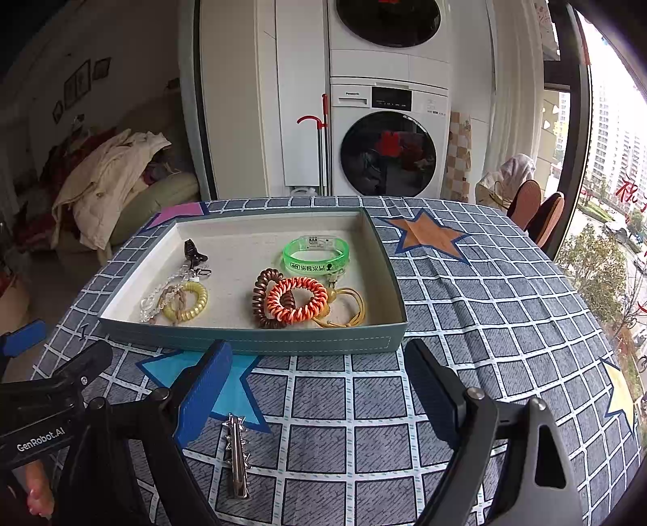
**Towing the metal clip at pixel <239, 461> and the orange coil at pixel <313, 307> away from the lens together, is the metal clip at pixel <239, 461> the trailing one?**
yes

**Which side of the photo, top or bottom, should a crop start from so that the orange coil at pixel <313, 307> disappears before the metal clip at pixel <239, 461>?**
top

